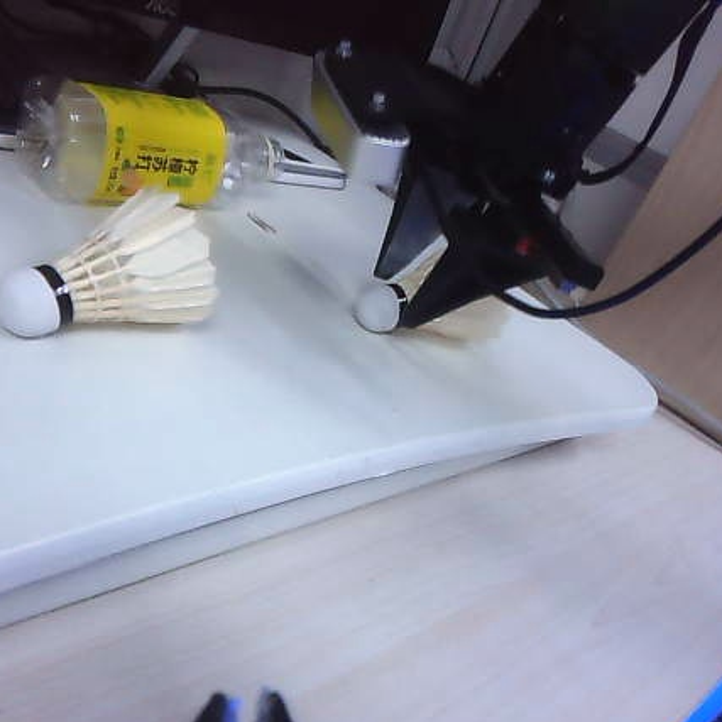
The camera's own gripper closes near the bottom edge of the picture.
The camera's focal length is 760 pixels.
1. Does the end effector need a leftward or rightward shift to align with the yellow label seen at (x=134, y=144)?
That's left.
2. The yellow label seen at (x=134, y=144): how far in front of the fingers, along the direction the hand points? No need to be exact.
0.38 metres from the fingertips.
